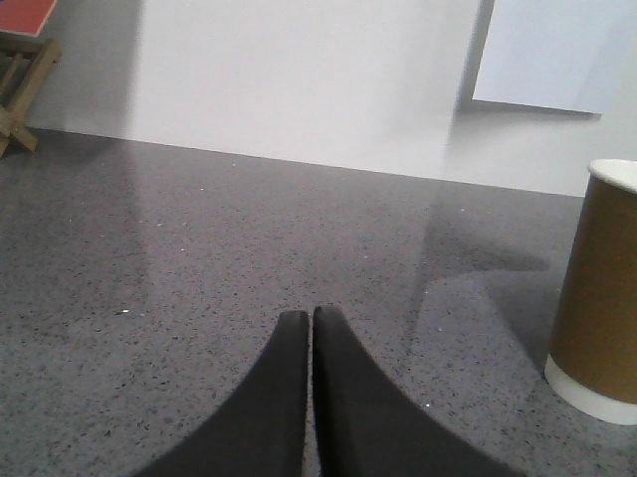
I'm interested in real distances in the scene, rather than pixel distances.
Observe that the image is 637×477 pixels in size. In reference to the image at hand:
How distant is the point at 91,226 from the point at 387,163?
0.407 meters

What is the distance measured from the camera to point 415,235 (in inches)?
19.47

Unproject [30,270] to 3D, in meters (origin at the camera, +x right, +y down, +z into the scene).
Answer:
(-0.192, 0.038, 0.350)

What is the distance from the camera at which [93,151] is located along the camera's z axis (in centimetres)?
62.0

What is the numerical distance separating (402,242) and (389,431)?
0.412 meters

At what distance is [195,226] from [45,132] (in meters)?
0.357

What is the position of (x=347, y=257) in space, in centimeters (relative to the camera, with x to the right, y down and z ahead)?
(3.9, 3.6, 42.7)

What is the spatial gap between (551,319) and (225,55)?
0.495m

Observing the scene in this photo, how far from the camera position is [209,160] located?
25.46 inches

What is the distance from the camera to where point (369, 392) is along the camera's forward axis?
3.15 inches

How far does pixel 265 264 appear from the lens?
0.397m

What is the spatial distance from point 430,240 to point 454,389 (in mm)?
216

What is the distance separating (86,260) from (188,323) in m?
0.112

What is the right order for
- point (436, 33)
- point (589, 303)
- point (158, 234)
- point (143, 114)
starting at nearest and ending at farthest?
point (589, 303) → point (158, 234) → point (436, 33) → point (143, 114)

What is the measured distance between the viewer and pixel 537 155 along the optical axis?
26.40 inches

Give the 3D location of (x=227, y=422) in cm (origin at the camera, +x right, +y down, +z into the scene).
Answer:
(-1.1, 3.0, 7.1)

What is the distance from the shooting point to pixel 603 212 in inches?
9.73

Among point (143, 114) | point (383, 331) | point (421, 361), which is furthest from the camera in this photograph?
point (143, 114)

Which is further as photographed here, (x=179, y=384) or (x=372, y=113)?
(x=372, y=113)

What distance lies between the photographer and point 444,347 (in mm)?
323

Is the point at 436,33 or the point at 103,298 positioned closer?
the point at 103,298

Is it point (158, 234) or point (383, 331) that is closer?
point (383, 331)

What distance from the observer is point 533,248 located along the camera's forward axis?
0.496m
